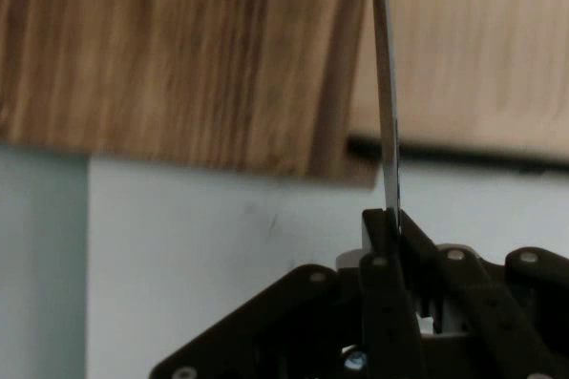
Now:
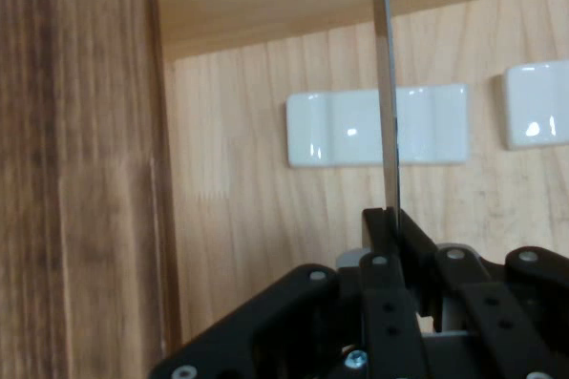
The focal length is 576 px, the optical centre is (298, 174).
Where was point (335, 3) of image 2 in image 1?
out of view
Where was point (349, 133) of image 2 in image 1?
out of view
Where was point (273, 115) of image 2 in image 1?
out of view
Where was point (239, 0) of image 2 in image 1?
out of view
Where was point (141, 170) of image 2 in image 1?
out of view
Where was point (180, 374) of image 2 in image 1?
on the gripper
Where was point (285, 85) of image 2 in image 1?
out of view
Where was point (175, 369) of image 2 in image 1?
on the gripper
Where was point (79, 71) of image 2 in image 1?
out of view
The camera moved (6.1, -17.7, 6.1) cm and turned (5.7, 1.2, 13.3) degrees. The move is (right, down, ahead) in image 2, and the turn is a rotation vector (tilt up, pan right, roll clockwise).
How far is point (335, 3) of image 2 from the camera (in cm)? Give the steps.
Match in image 1: out of view, so can't triangulate
Depth ≈ 31.9 cm
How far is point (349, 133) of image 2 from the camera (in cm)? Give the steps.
Match in image 1: out of view, so can't triangulate
Depth ≈ 33.0 cm
